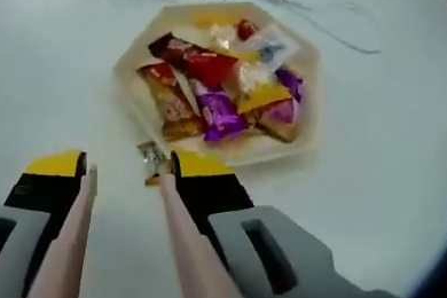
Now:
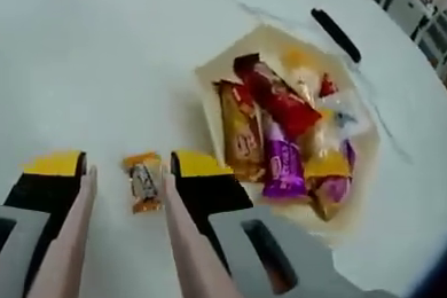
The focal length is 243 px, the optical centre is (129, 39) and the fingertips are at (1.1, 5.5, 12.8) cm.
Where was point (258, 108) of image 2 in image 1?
[181, 75]
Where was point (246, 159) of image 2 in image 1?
[179, 119]
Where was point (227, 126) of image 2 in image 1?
[156, 101]
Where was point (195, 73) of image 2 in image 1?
[114, 71]
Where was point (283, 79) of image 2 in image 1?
[195, 43]
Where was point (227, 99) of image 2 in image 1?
[149, 79]
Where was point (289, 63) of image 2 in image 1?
[204, 26]
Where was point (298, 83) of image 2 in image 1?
[212, 40]
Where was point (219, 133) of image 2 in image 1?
[148, 109]
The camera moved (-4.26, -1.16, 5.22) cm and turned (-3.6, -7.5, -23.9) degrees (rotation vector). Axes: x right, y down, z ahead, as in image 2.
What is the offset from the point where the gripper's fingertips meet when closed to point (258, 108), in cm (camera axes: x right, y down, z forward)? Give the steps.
In image 1: (181, 75)
Lens distortion: too large to triangulate
Depth by eye ≈ 17.0 cm
Right of the camera ≈ 10.4 cm
Down from the camera ≈ 5.5 cm
Offset = (right, down, depth) - fingertips = (10.4, 5.5, 17.0) - (1.1, 5.5, 12.8) = (9.3, 0.0, 4.2) cm
Between the fingers? no
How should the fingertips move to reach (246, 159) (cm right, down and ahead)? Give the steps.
In image 1: (179, 119)
Lens distortion: too large to triangulate
Depth by eye ≈ 13.9 cm
Right of the camera ≈ 8.1 cm
Down from the camera ≈ 8.3 cm
Offset = (right, down, depth) - fingertips = (8.1, 8.3, 13.9) - (1.1, 5.5, 12.8) = (7.0, 2.8, 1.1) cm
Between the fingers? no
